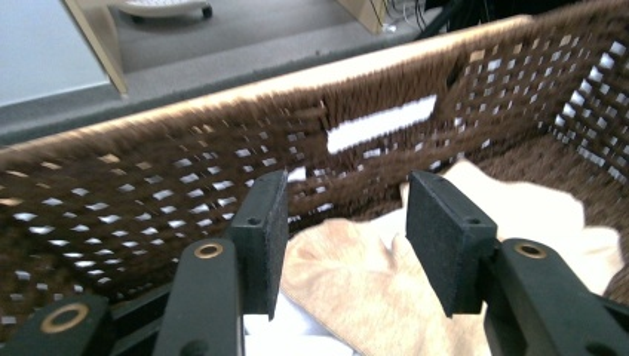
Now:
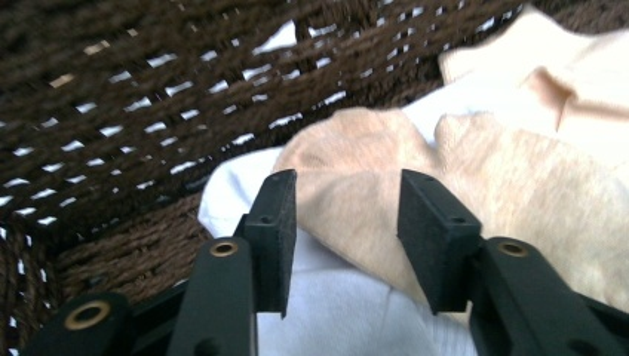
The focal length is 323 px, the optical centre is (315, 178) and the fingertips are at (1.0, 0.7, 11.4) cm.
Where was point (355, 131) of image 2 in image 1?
[338, 236]
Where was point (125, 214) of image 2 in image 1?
[159, 281]
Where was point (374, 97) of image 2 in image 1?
[353, 209]
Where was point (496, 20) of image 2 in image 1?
[442, 162]
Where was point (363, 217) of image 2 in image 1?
[339, 300]
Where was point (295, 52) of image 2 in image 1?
[304, 184]
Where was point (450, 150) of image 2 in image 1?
[400, 257]
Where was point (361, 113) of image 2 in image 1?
[343, 223]
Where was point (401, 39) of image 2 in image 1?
[374, 175]
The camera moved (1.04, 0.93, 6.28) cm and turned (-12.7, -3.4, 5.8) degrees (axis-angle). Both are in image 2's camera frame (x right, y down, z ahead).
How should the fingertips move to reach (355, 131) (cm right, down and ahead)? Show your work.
In image 1: (338, 236)
Lens distortion: small
Corrected for the turn = (338, 236) rotated by (12.7, 3.4, -5.8) degrees = (359, 160)
Shift in y = 160 - 131 = 29 px
Pixels from centre = 160 - 178 = -18 px
Depth = (focal length · move down - pixels from centre · move ahead) / shift = (323 · 0.93 - (-18) · 6.28) / 29 = (300.39 - (-113.04)) / 29 = 413.43 / 29 = 14.3 cm
Right of the camera = (x - centre x) · depth / focal length = (355 - 315) · 14.3 / 323 = 1.8 cm
Down from the camera = (y - centre y) · depth / focal length = (131 - 178) · 14.3 / 323 = -2.1 cm
Offset = (right, down, depth) - fingertips = (1.8, -2.1, 14.3) - (1.0, 0.7, 11.4) = (0.8, -2.8, 2.9) cm
Between the fingers? no
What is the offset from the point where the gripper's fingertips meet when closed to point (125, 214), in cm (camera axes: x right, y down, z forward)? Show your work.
In image 1: (159, 281)
Lens distortion: small
Corrected for the turn = (159, 281) rotated by (12.7, 3.4, -5.8) degrees = (196, 218)
Shift in x = 196 - 125 = 71 px
Pixels from centre = 196 - 315 = -119 px
Depth = (focal length · move right - pixels from centre · move ahead) / shift = (323 · 1.04 - (-119) · 6.28) / 71 = (335.92 - (-747.32)) / 71 = 1083.24 / 71 = 15.3 cm
Right of the camera = (x - centre x) · depth / focal length = (125 - 315) · 15.3 / 323 = -9.0 cm
Down from the camera = (y - centre y) · depth / focal length = (214 - 178) · 15.3 / 323 = 1.7 cm
Offset = (right, down, depth) - fingertips = (-9.0, 1.7, 15.3) - (1.0, 0.7, 11.4) = (-10.0, 1.0, 3.9) cm
Between the fingers? no
